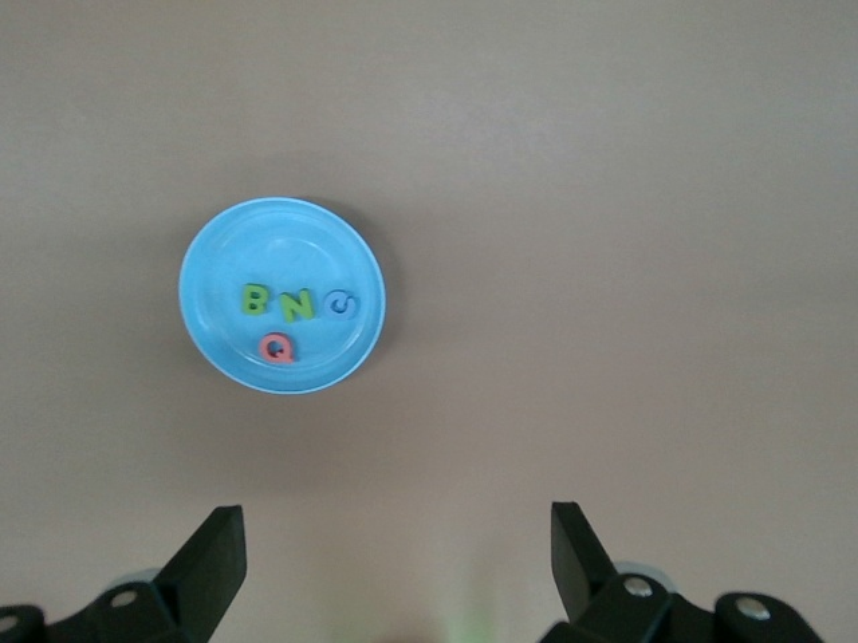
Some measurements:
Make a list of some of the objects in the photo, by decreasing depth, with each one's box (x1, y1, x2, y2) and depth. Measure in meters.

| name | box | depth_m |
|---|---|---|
| green letter | [241, 284, 269, 315] | 0.522 |
| green letter | [280, 289, 315, 323] | 0.521 |
| blue plate | [178, 197, 386, 394] | 0.520 |

